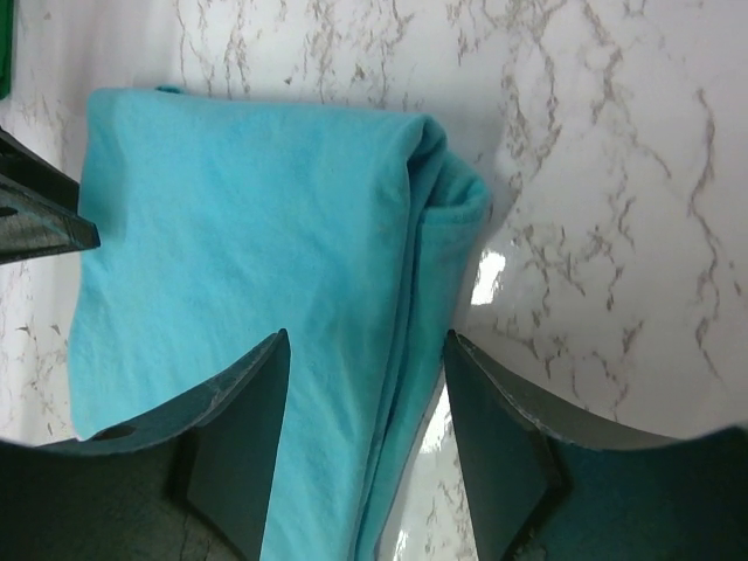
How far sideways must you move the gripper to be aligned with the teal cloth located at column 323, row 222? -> 1.4 centimeters to the left
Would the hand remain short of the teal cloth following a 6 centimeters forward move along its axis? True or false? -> false
